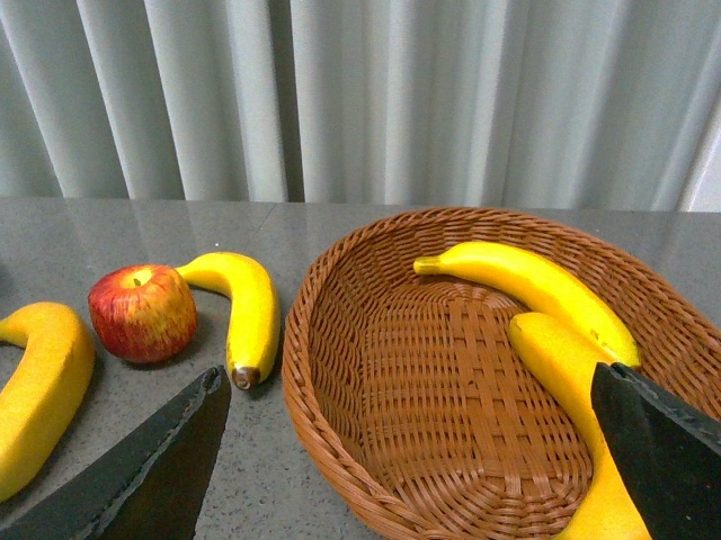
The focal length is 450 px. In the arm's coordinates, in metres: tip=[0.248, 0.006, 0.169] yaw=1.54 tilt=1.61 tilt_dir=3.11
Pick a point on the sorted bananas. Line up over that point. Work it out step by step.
Sorted bananas: at (530, 282)
Where the gripper would land: below the image
Gap right in the image ≈ 0.125 m
Gap up in the image ≈ 0.240 m
Image right, in the arm's axes = (cos(yaw), sin(yaw)) = (cos(1.54), sin(1.54)) = (0.031, 1.000)
Image up, in the arm's axes = (-sin(yaw), cos(yaw)) = (-1.000, 0.031)
Move = gap right * image right + gap up * image up = 0.125 * (0.031, 1.000) + 0.240 * (-1.000, 0.031) = (-0.236, 0.132) m
Goal = tip + move = (0.248, 0.006) + (-0.236, 0.132) = (0.012, 0.138) m
Length of the move = sqrt((-0.236)^2 + 0.132^2) = 0.270 m
Lined up already (within 0.02 m)? 0.270 >= 0.02, so no
